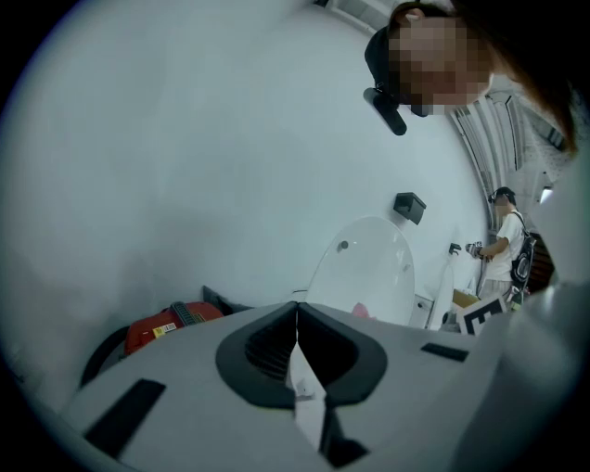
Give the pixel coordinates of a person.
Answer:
(504,245)

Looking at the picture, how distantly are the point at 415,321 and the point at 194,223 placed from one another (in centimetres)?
116.5

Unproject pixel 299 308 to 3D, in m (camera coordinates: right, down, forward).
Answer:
(0.003, 0.054, 0.098)

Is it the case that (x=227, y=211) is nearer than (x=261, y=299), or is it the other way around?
(x=227, y=211)

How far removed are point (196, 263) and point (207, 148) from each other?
0.450m

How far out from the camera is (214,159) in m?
0.443

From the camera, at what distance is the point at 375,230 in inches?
11.26

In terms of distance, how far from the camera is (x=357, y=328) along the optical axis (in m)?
0.064

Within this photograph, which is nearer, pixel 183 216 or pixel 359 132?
pixel 183 216

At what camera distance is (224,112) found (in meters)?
0.406

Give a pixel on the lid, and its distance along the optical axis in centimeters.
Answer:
[368, 269], 28.3 centimeters

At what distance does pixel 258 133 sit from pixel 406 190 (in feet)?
2.769

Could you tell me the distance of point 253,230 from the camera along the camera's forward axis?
0.526m

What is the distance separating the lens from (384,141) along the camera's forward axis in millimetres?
588

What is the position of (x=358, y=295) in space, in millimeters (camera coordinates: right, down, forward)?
(136, 128, 274)

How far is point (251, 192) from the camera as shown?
500 mm

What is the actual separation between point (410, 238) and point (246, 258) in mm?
954

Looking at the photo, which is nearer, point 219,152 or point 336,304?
point 336,304

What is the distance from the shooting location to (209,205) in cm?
47.1
